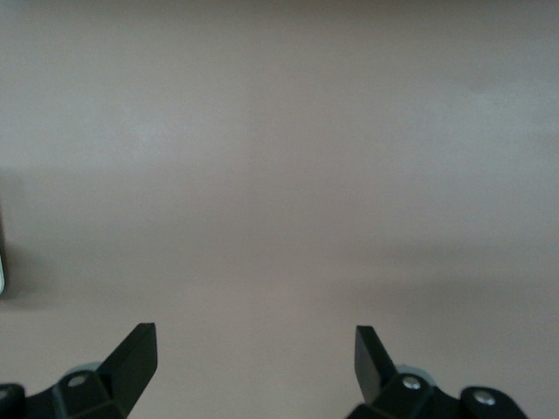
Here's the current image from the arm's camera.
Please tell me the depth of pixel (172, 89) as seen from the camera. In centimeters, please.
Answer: About 52.6 cm from the camera.
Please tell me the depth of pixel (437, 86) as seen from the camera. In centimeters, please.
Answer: About 52.2 cm from the camera.
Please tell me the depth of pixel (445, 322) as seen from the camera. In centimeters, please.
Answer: About 56.5 cm from the camera.
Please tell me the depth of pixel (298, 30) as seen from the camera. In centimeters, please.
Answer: About 51.5 cm from the camera.
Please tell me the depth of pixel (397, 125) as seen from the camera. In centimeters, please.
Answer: About 52.9 cm from the camera.
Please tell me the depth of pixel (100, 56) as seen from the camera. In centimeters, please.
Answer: About 52.1 cm from the camera.
